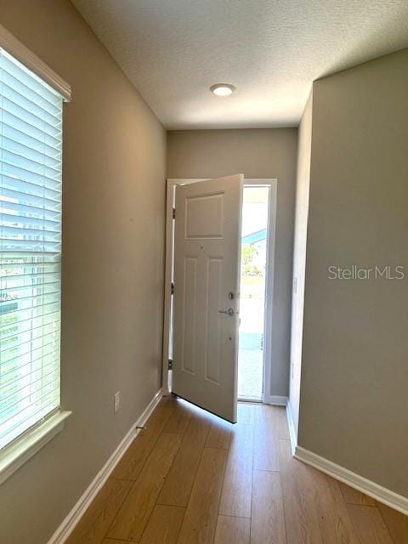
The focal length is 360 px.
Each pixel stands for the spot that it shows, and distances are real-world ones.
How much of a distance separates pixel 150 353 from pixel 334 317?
1526mm

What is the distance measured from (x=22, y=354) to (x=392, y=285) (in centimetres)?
186

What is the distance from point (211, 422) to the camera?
112 inches

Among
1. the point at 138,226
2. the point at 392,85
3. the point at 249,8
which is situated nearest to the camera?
the point at 249,8

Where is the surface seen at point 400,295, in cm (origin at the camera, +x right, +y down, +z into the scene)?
(108, 13, 198)

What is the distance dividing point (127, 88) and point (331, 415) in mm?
2404

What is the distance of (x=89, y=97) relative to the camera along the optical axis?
1.80m

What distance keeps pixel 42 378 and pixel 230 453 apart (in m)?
1.47

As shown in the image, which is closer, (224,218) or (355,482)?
(355,482)

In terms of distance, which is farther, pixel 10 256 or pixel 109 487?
pixel 109 487

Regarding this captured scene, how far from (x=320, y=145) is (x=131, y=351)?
1839mm

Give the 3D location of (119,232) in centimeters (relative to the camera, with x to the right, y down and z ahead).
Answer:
(-53, -25, 224)

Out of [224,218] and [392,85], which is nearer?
[392,85]

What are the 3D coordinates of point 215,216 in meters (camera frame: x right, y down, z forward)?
(0.09, -0.45, 2.92)

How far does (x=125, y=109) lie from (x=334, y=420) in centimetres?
233

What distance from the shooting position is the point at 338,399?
2.19 meters

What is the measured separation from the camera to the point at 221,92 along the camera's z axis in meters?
2.44

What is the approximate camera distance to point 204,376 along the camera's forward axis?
3020 mm

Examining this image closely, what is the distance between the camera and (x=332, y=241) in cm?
219

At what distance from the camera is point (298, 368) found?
2.50m

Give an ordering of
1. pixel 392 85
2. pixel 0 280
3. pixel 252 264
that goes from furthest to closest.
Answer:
pixel 252 264 → pixel 392 85 → pixel 0 280

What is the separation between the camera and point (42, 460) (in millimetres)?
1482

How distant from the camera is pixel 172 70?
7.10 ft
